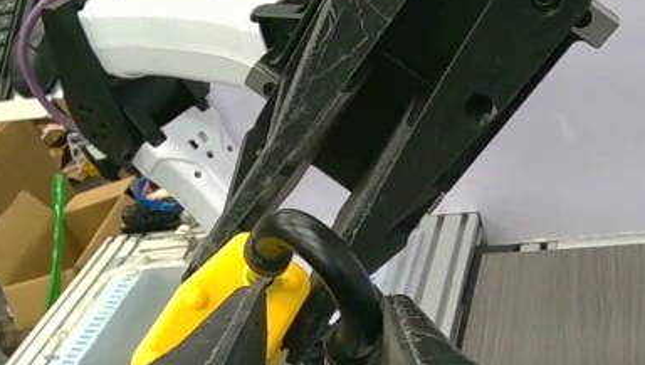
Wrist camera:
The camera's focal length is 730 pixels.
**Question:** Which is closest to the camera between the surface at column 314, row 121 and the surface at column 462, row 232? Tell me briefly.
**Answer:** That's the surface at column 314, row 121.

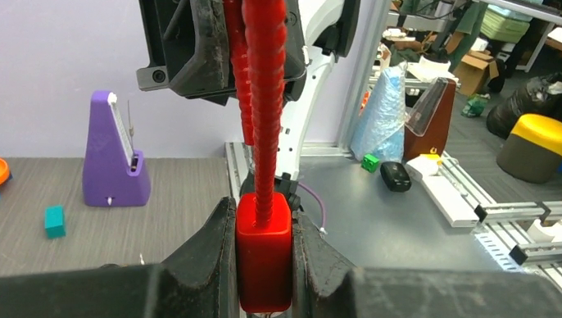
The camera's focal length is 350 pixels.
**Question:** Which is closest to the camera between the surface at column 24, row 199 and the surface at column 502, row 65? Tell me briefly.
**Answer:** That's the surface at column 24, row 199.

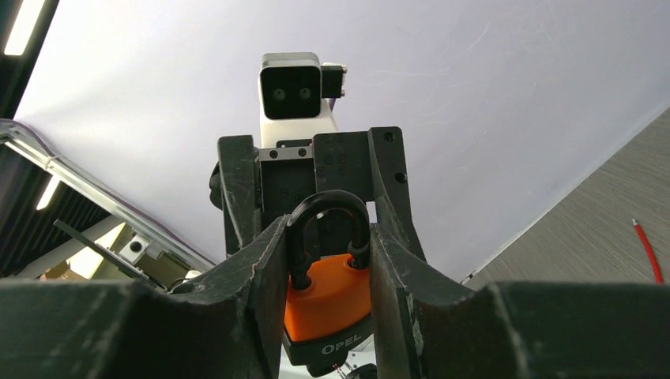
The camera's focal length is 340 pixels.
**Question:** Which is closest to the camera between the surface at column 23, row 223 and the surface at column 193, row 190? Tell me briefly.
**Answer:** That's the surface at column 193, row 190.

